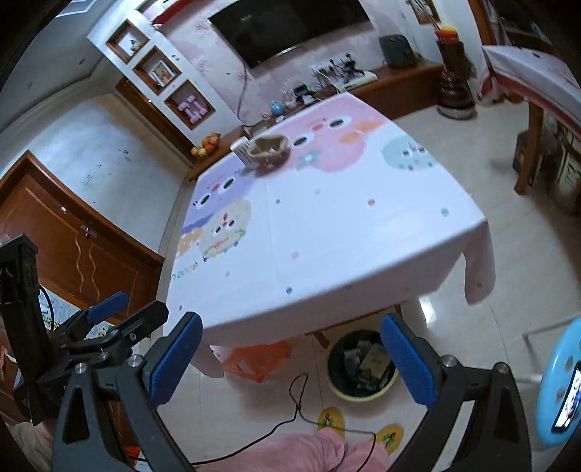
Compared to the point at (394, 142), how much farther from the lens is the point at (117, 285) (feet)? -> 4
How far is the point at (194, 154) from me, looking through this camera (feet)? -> 5
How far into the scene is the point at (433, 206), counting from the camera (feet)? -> 1
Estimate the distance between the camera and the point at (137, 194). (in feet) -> 7
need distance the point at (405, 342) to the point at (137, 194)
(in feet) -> 9
